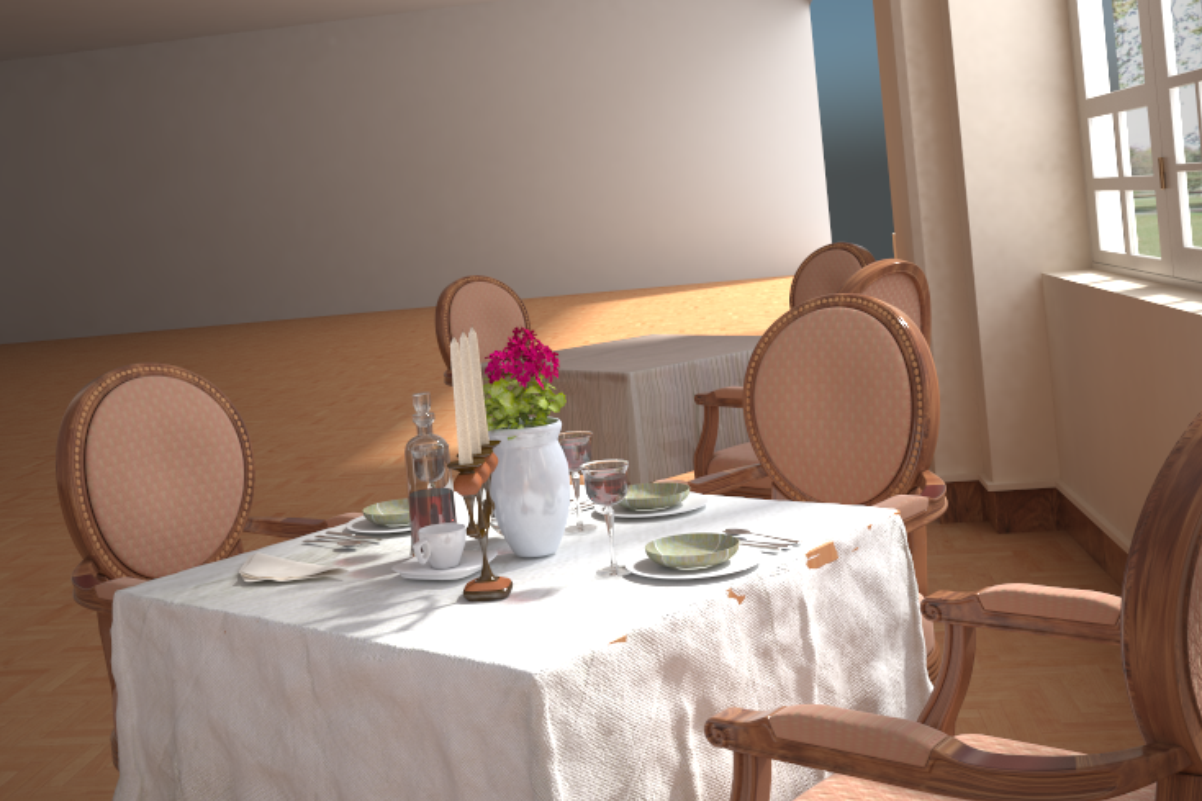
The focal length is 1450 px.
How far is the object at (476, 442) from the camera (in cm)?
176.2
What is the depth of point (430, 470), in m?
1.953
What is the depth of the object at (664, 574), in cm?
180.5
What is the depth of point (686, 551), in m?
1.793
